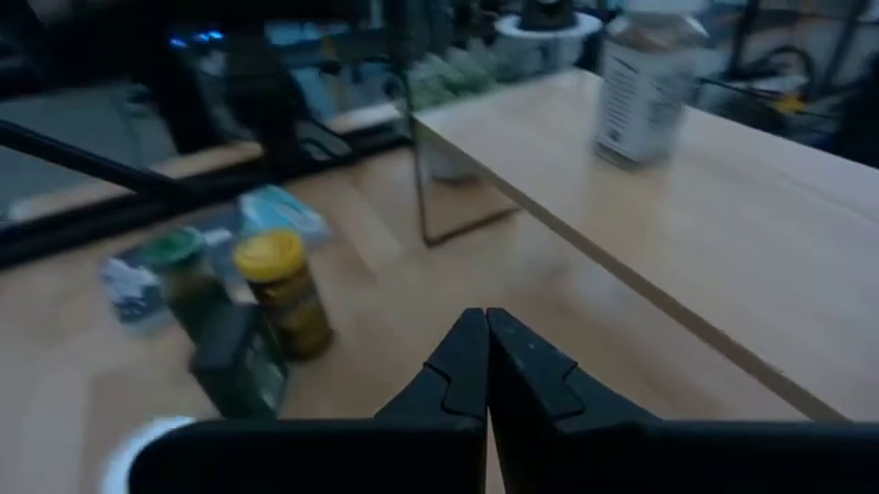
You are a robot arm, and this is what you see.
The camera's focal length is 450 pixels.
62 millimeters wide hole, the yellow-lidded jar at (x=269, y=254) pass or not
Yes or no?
yes
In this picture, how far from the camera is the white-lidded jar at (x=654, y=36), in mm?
231 millimeters
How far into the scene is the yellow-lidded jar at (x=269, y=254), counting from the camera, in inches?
12.5 inches
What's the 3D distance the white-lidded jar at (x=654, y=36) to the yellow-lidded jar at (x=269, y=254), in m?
0.274 meters
